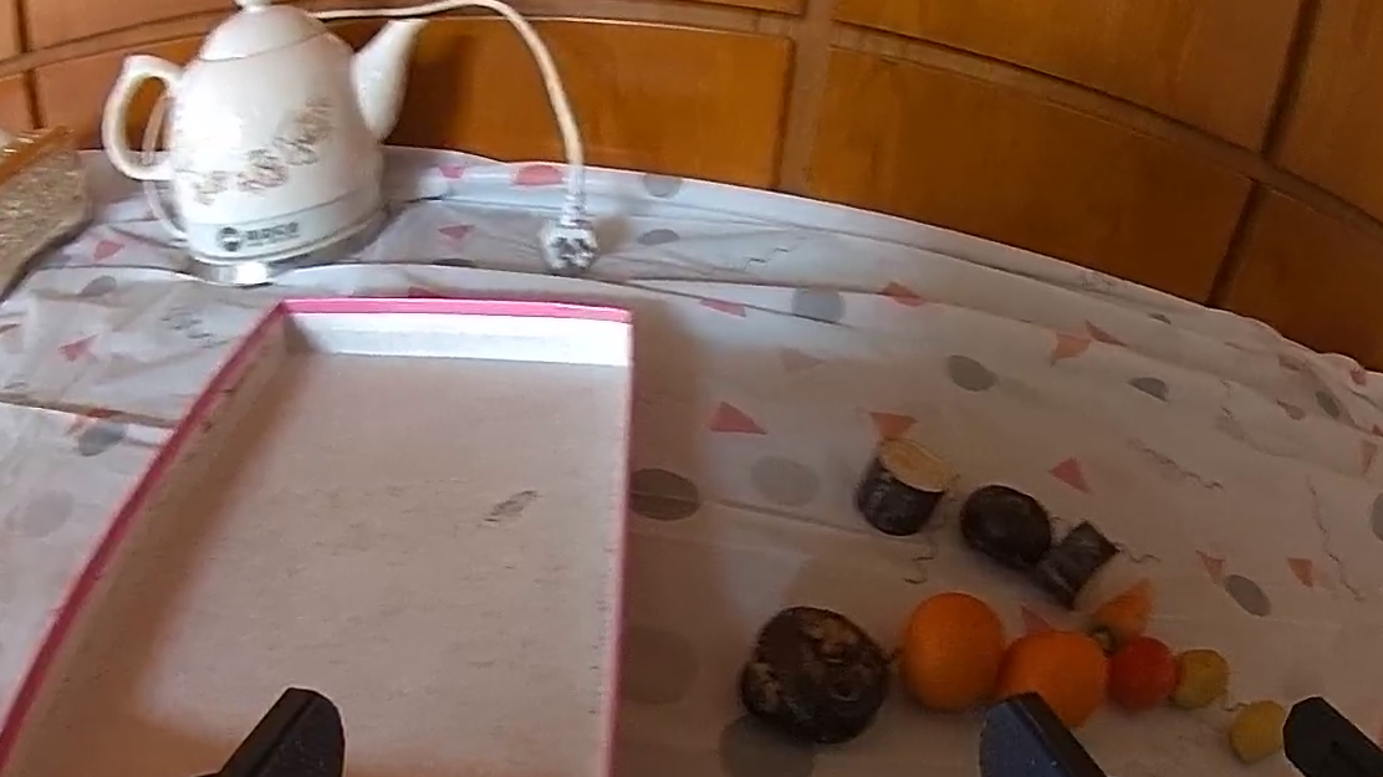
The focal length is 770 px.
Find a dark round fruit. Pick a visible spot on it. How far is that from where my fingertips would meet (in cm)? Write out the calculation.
Where the fingertips would meet: pixel (658, 669), depth ~ 13.1 cm
Dark round fruit: pixel (815, 679), depth ~ 22.2 cm
Forward = object depth - fingertip depth = 22.2 - 13.1 = 9.1 cm
Right of the fingertips ~ 4.7 cm
Down from the fingertips ~ 2.8 cm
Total distance = sqrt(forward**2 + right**2 + down**2) = sqrt(9.1**2 + 4.7**2 + 2.8**2) = 10.6 cm
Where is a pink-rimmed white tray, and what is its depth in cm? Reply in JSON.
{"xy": [387, 510], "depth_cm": 28.4}
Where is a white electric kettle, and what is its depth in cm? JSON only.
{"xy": [269, 163], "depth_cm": 38.9}
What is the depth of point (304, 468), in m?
0.297
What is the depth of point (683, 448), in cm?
33.3
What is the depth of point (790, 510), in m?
0.312
